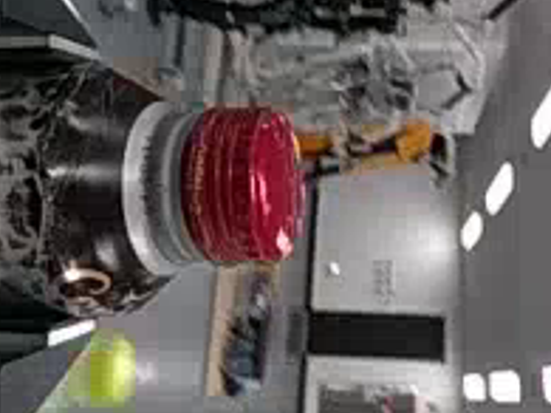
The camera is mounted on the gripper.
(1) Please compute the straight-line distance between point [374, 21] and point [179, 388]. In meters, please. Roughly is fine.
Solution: 2.2 metres
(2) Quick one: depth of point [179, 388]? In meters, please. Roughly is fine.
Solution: 3.5 metres
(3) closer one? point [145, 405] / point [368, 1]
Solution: Point [368, 1]
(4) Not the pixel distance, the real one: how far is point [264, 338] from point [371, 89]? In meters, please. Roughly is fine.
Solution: 2.2 metres
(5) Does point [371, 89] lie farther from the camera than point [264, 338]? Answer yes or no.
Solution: No
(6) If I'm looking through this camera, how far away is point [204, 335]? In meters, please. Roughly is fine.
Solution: 4.0 metres
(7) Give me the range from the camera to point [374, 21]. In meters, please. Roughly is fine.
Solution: 2.6 metres
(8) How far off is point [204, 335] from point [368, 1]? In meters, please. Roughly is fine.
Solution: 2.3 metres
